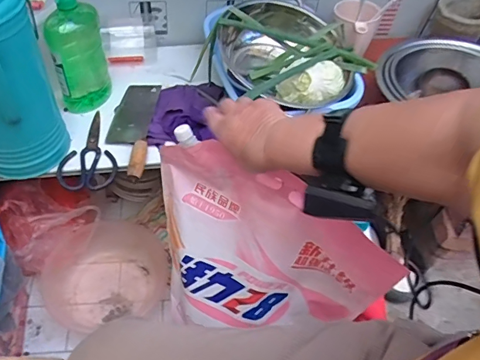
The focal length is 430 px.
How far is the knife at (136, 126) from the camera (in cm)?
83.0
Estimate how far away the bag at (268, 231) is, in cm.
66.9
